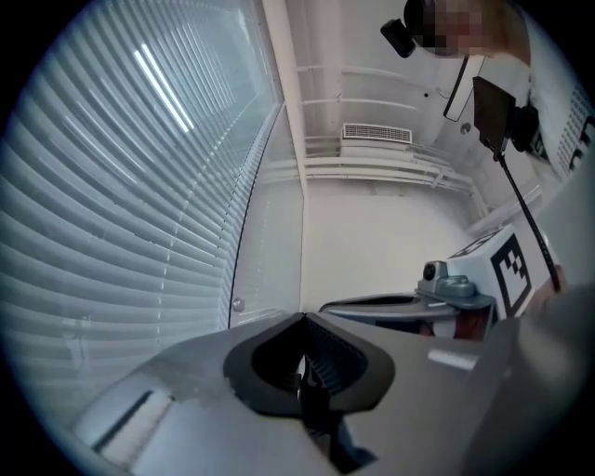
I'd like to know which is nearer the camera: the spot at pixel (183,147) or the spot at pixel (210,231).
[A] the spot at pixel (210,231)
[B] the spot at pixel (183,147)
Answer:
[B]
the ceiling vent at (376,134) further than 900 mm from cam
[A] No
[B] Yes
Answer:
[B]
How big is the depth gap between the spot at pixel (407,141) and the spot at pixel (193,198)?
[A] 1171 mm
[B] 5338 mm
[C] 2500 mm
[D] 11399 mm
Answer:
[A]
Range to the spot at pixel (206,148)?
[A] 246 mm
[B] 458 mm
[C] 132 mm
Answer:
[A]
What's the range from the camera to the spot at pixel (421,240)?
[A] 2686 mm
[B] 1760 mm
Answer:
[B]
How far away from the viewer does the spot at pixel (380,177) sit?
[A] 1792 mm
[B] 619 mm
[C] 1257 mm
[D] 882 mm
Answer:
[A]
